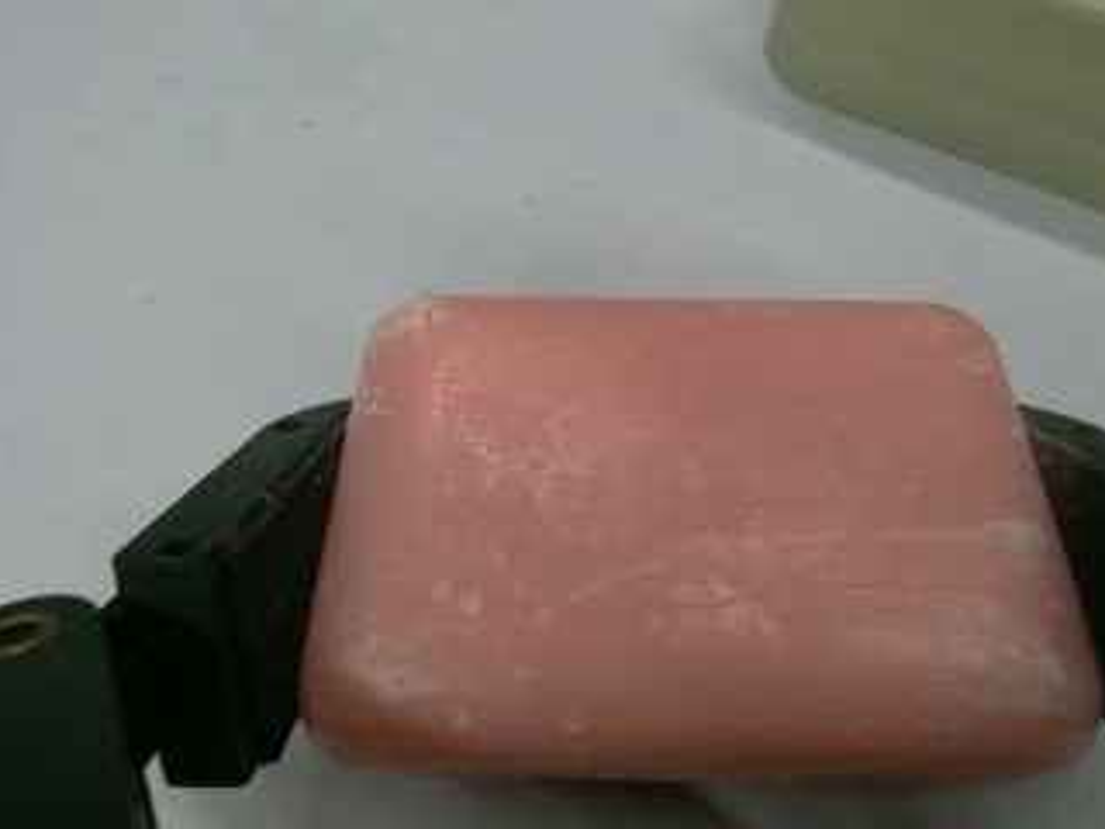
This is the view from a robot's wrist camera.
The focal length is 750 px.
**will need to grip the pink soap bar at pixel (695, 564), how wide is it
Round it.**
About 5cm, judging by the image.

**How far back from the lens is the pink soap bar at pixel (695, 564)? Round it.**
Roughly 7cm from the viewpoint.

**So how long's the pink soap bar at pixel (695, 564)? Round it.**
Roughly 7cm.

